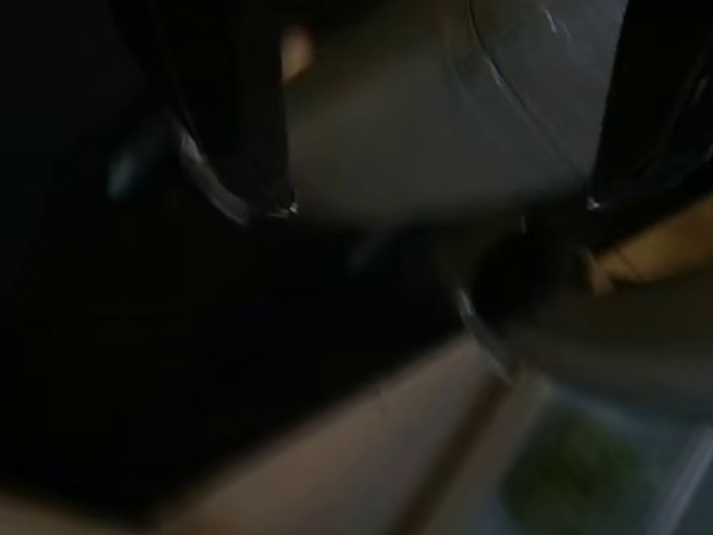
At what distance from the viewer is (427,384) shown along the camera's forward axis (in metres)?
0.86

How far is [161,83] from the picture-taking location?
79 millimetres

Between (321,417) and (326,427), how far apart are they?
0.02m

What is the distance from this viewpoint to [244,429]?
0.77 m

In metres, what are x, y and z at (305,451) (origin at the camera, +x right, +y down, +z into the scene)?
(-0.059, 0.218, 0.802)

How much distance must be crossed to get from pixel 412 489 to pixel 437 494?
5.7 cm

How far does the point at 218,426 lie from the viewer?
0.76 m

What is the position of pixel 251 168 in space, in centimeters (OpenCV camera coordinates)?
(-1.5, -1.4, 9.7)

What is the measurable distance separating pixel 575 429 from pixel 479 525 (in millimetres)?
160

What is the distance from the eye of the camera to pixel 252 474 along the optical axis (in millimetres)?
783

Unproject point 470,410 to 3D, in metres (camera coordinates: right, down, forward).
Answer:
(0.151, 0.189, 0.892)

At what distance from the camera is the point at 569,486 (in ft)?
2.51

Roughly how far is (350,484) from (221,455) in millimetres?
168

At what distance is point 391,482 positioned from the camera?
2.805 feet

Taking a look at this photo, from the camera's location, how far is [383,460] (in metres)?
0.84

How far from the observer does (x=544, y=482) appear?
30.66 inches

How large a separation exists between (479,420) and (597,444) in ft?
0.49

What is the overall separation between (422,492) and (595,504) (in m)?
0.21
